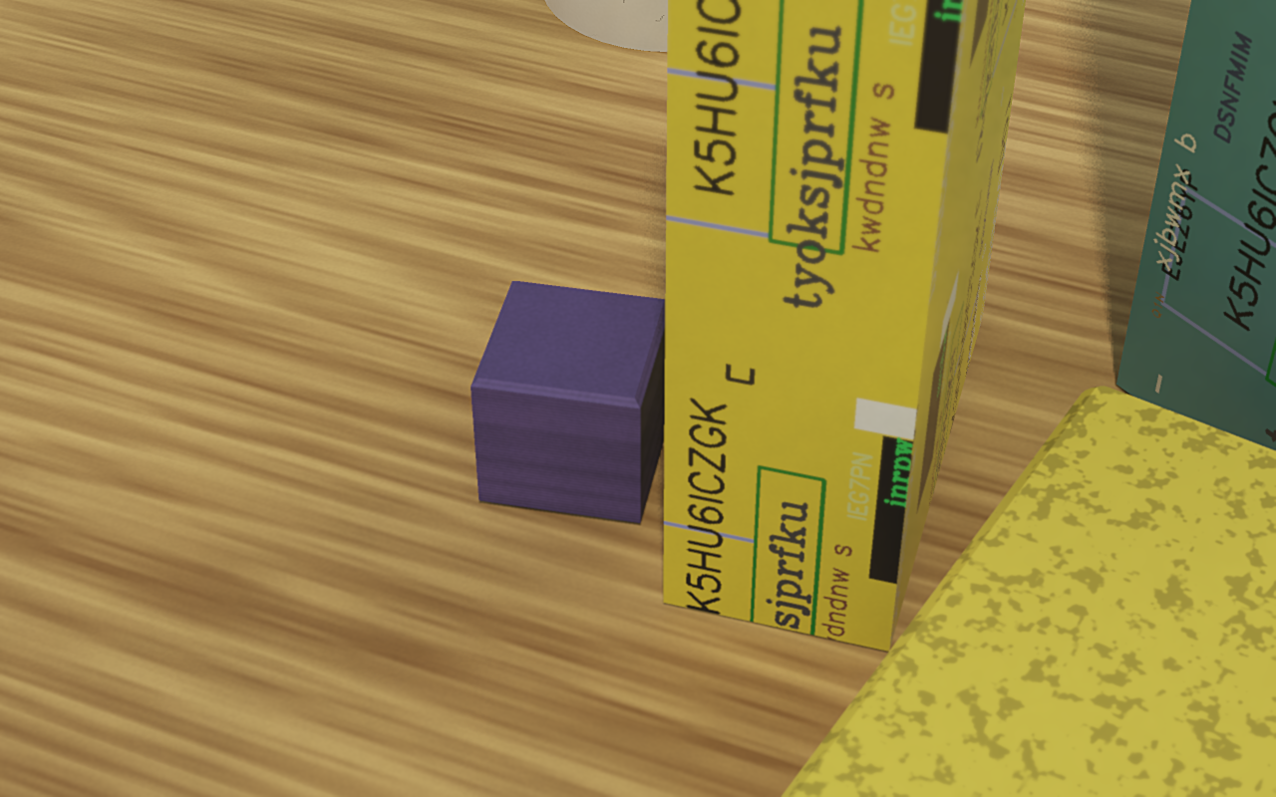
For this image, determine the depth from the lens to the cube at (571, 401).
That's 33.3 centimetres.

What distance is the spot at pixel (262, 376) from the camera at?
About 37.7 centimetres from the camera.

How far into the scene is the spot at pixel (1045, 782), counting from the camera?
Depth: 26.4 centimetres.

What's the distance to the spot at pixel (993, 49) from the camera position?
Looks like 30.3 centimetres.

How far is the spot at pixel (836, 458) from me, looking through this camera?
Maybe 30.4 centimetres.

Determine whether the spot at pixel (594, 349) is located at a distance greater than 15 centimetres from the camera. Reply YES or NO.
YES

